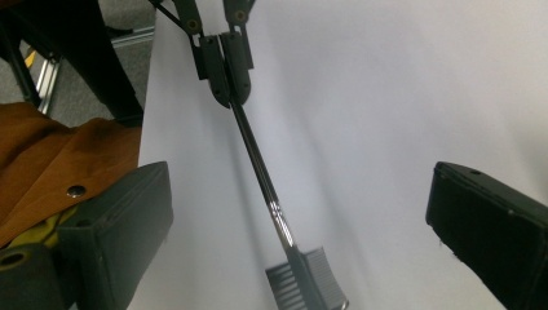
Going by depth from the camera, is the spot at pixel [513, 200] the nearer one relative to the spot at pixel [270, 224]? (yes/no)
Yes.

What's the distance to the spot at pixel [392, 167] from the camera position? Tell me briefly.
Roughly 19.8 centimetres from the viewpoint.

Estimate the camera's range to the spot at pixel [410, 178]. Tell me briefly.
That's 19.3 centimetres.

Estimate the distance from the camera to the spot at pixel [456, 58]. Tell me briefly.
Maybe 23.1 centimetres.

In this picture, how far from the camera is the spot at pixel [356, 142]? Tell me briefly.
About 21.0 centimetres from the camera.

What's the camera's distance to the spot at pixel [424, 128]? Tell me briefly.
Looks like 20.8 centimetres.

